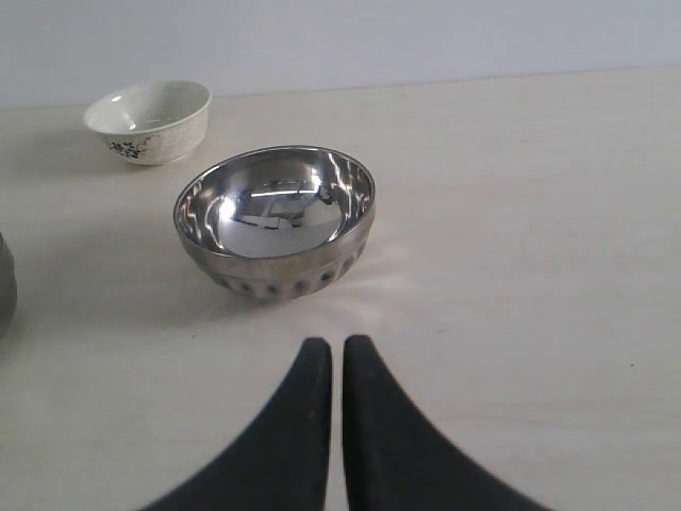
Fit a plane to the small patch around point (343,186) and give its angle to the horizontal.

about 48°

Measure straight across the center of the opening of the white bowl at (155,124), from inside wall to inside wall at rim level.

about 10.5 cm

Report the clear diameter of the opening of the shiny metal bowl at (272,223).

about 12.0 cm

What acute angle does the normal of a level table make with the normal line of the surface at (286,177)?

about 37°

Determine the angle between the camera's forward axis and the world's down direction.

about 50°

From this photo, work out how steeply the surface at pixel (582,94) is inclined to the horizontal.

about 0°

